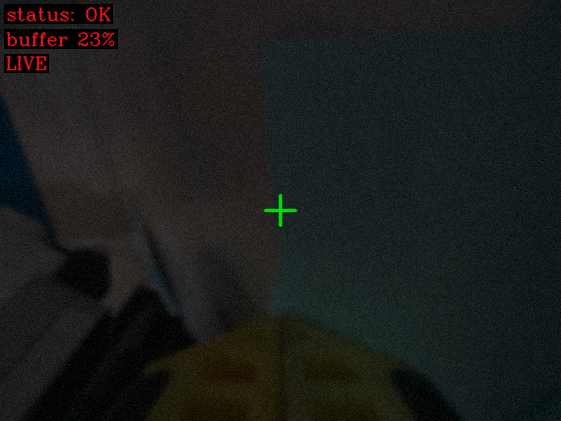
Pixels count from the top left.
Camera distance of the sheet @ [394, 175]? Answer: About 55 mm.
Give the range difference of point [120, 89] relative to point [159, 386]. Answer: About 222 mm.
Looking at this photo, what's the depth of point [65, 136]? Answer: About 616 mm.
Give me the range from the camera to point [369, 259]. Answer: About 67 mm.
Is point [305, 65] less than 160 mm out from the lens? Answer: Yes.
